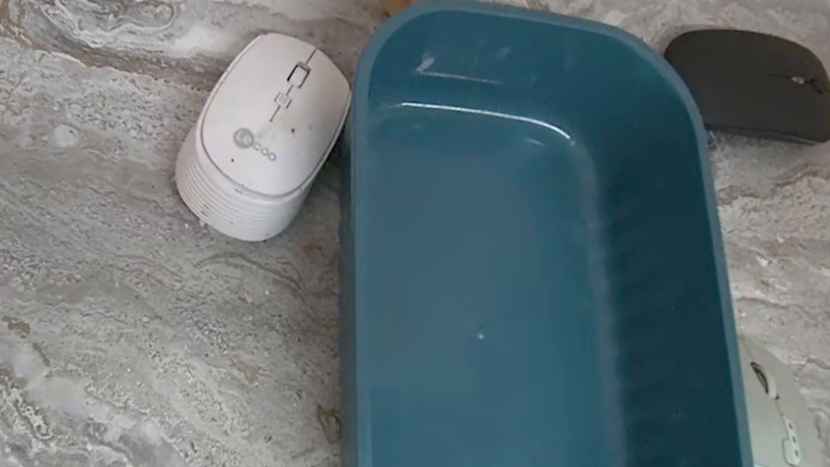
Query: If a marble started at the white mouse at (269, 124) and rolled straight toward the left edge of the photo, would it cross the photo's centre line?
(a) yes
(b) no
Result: b
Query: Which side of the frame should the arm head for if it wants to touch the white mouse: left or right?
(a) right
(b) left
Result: b
